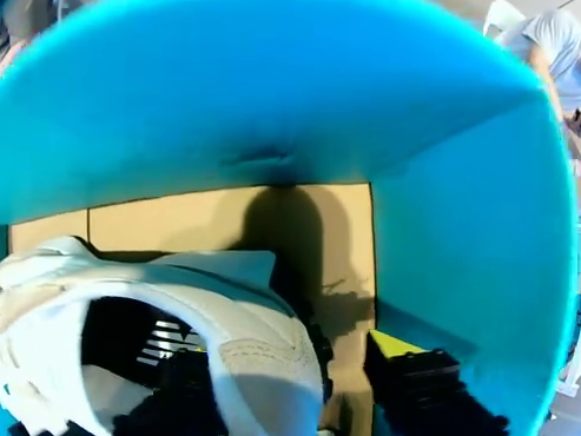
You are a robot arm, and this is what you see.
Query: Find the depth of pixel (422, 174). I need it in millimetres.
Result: 108 millimetres
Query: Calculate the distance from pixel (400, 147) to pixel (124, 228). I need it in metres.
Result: 0.174 metres
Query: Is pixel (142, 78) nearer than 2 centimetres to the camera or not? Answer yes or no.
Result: no
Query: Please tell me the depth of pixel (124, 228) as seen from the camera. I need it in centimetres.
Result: 14.5 centimetres
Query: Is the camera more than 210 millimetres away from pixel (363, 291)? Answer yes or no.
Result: no
